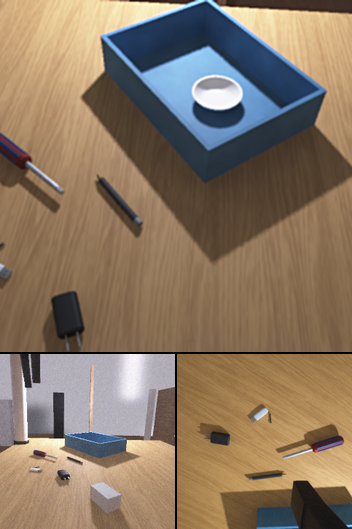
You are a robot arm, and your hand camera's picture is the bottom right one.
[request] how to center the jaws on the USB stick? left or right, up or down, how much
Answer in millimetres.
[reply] 37 to the right / 3 up
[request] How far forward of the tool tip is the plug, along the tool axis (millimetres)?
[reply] 285
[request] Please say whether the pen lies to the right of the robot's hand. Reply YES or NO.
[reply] YES
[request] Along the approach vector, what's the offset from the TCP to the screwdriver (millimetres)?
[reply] 264
